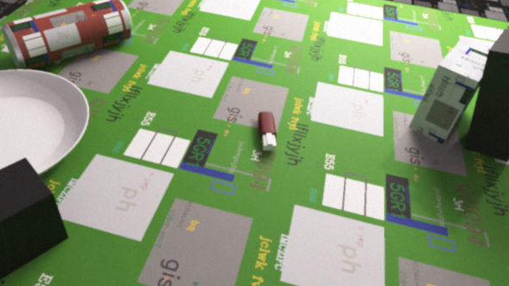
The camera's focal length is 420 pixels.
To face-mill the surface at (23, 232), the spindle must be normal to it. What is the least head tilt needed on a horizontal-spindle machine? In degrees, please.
0
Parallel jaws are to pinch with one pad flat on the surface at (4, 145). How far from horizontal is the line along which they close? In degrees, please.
90
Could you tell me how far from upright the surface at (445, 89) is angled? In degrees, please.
0
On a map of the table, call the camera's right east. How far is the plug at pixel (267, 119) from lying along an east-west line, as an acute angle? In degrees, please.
86
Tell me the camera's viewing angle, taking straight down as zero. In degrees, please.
45
